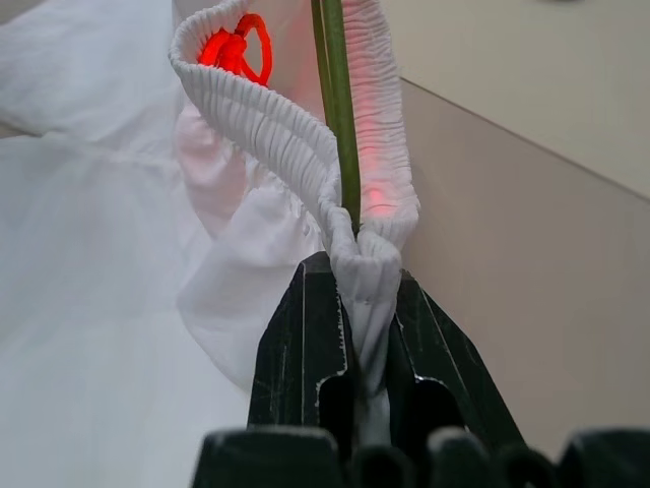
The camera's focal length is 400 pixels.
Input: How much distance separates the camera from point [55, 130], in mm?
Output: 253
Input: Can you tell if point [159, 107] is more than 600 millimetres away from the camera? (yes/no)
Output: no
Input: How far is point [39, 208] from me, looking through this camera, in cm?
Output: 23.5
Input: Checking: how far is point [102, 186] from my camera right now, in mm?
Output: 246
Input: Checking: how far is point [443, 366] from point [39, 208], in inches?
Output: 10.1
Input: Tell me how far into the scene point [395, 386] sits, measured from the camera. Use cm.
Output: 6.3
